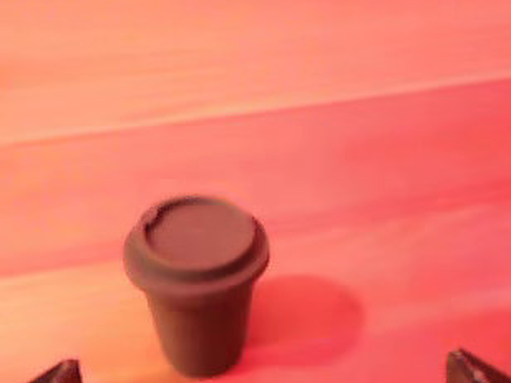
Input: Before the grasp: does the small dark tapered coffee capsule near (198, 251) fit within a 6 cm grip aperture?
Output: Yes
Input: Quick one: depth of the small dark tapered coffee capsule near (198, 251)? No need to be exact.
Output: 7 in
